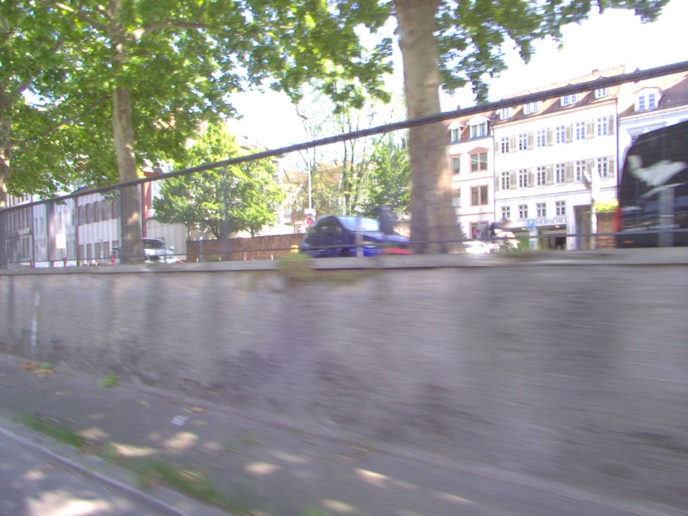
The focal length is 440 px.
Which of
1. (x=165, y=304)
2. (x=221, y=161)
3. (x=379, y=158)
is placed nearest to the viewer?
(x=379, y=158)

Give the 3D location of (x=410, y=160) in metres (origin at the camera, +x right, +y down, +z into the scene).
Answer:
(0.51, -0.71, 3.31)

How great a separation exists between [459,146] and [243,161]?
2.24 m

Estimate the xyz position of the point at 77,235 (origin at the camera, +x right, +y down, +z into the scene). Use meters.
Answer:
(-3.74, -0.30, 6.47)

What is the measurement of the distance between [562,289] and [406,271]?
42.0 inches

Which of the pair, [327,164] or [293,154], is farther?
[293,154]

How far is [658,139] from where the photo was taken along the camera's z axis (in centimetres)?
239

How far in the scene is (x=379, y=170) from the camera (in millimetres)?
3481

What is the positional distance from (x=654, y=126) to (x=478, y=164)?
1.04 m

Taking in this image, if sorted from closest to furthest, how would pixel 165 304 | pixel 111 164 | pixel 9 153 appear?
pixel 165 304, pixel 9 153, pixel 111 164

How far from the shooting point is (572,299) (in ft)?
8.31

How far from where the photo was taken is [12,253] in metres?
7.87

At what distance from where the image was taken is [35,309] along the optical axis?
6878 millimetres

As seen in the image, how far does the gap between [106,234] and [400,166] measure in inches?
175

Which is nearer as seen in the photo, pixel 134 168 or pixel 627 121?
pixel 627 121

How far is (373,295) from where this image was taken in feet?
11.0

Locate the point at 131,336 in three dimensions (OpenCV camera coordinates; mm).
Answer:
(-2494, 894, 5342)

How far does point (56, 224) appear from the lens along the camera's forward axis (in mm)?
6858

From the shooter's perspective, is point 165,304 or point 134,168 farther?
point 134,168

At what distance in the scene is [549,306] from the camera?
2605mm

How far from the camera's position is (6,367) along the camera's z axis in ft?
21.9

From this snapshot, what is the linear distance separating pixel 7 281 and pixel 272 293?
6025 mm

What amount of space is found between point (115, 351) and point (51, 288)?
1918mm
